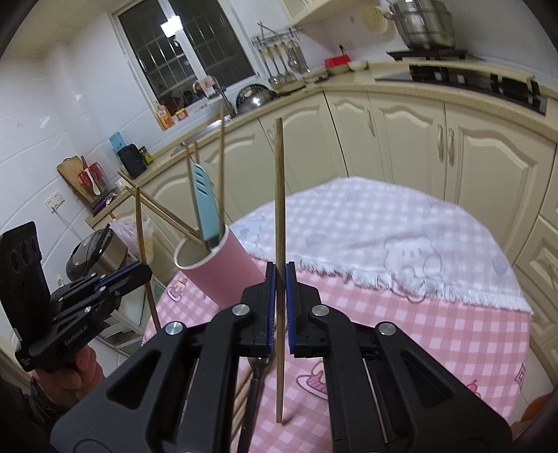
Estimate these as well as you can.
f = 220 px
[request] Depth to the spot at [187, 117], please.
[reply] 1.477 m
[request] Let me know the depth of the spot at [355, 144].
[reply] 1.175 m
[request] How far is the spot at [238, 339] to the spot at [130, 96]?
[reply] 1.879 m
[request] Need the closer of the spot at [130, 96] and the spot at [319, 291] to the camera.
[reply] The spot at [319, 291]
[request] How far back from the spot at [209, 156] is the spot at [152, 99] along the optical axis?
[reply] 0.198 m
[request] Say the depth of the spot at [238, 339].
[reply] 0.067 m
